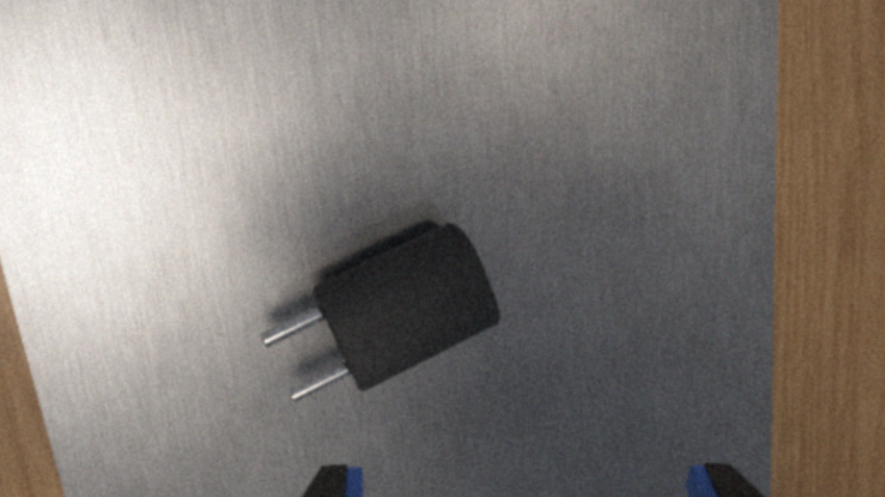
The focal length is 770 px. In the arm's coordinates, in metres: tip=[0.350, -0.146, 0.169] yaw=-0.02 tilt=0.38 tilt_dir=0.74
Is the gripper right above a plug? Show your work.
Plug: at (398, 309)
Spot straight below the gripper: (353, 245)
Error right in the picture: about 0.007 m
Error up in the picture: about -0.012 m
Picture right, in the arm's axes = (cos(yaw), sin(yaw)) = (cos(-0.02), sin(-0.02)) = (1.000, -0.020)
Picture up, in the arm's axes = (-sin(yaw), cos(yaw)) = (0.020, 1.000)
Move = error right * picture right + error up * picture up = 0.007 * (1.000, -0.020) + (-0.012) * (0.020, 1.000) = (0.007, -0.012) m
Target = tip + move = (0.350, -0.146) + (0.007, -0.012) = (0.357, -0.158) m
Distance to move = sqrt(0.007^2 + (-0.012)^2) = 0.014 m
Lined up (within 0.02 m)? 0.014 < 0.02, so yes
